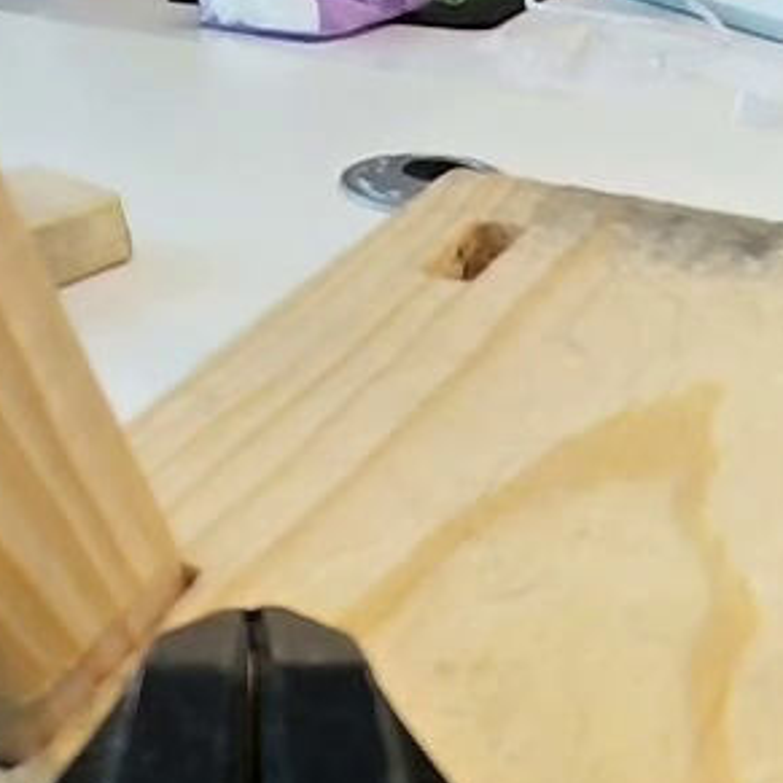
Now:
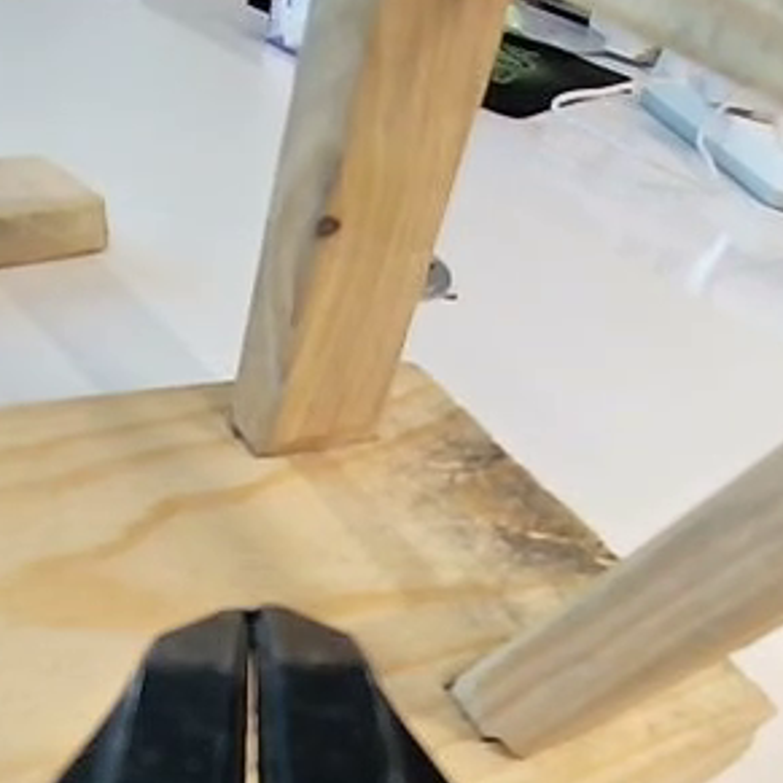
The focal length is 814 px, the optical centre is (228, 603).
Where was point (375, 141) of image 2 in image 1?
out of view
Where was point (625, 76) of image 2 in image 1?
out of view
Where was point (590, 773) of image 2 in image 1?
out of view
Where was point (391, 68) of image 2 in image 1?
out of view
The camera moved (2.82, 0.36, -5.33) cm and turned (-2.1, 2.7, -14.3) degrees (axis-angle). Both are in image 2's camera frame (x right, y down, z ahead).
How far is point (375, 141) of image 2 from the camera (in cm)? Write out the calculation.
In image 1: out of view, so can't triangulate
Depth ≈ 15.6 cm
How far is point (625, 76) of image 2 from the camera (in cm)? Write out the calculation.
In image 1: out of view, so can't triangulate
Depth ≈ 71.6 cm
